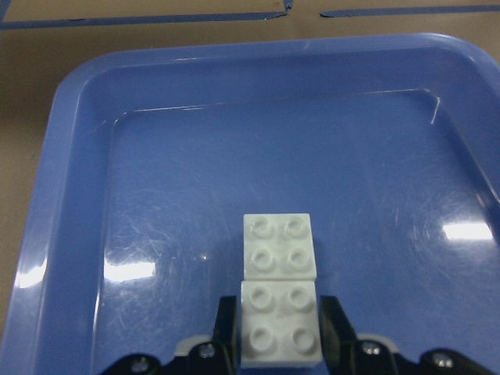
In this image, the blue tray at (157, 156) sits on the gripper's left.
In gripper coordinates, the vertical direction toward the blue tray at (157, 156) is up.
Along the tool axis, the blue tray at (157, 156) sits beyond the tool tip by 6.4 centimetres.
